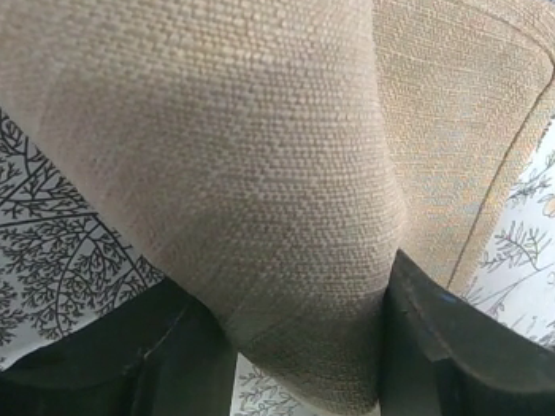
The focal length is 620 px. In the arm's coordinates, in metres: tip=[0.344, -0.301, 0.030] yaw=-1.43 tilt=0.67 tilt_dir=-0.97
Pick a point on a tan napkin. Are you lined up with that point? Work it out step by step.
Tan napkin: at (283, 88)
Spot straight below the gripper: (278, 221)
Gap right in the picture ≈ -0.021 m
Gap up in the picture ≈ 0.059 m
Picture right, in the arm's axes = (cos(yaw), sin(yaw)) = (cos(-1.43), sin(-1.43)) = (0.140, -0.990)
Picture up, in the arm's axes = (-sin(yaw), cos(yaw)) = (0.990, 0.140)
Move = gap right * picture right + gap up * picture up = -0.021 * (0.140, -0.990) + 0.059 * (0.990, 0.140) = (0.055, 0.029) m
Goal = tip + move = (0.344, -0.301) + (0.055, 0.029) = (0.399, -0.272) m
Length of the move = sqrt(0.055^2 + 0.029^2) = 0.062 m
Lined up (within 0.02 m)? 0.062 >= 0.02, so no
